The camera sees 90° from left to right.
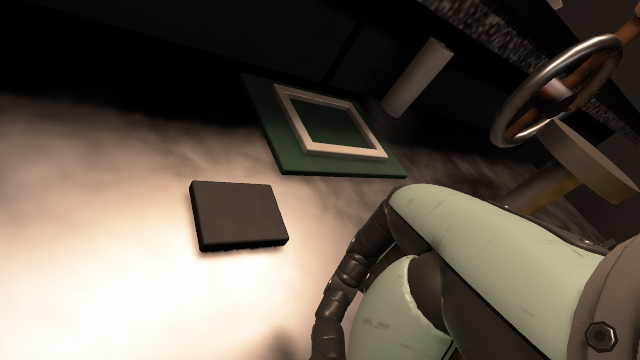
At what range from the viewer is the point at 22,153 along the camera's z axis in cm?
17.6

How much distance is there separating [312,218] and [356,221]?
48mm

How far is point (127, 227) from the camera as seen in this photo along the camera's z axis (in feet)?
0.587

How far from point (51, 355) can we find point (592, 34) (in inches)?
120.08

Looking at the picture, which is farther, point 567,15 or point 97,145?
point 567,15

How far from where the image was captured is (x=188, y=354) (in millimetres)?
154

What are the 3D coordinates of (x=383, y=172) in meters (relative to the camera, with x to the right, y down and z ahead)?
(0.071, -0.008, 0.358)

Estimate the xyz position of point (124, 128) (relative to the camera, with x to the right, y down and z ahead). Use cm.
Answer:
(-13.7, -3.6, 22.3)

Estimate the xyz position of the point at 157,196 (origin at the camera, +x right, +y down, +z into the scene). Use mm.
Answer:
(-103, 10, 201)

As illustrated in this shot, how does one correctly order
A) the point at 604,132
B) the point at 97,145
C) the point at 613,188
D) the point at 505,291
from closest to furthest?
1. the point at 505,291
2. the point at 97,145
3. the point at 613,188
4. the point at 604,132

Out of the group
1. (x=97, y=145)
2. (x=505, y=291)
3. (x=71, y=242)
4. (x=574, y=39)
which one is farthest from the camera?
(x=574, y=39)

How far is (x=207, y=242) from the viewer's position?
0.614 feet

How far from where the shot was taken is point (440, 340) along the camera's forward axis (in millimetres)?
79

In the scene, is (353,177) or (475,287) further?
(353,177)

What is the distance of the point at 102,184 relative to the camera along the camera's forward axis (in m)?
0.188

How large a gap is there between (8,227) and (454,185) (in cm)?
45.9

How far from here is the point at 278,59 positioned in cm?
43.2

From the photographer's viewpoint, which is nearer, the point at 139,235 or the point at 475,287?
the point at 475,287

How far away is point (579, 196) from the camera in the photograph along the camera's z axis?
2228mm

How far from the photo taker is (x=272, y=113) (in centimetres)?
31.9

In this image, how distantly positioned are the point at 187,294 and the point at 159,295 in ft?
0.045

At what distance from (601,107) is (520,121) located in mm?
637

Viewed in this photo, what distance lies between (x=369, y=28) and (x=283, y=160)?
0.929 feet
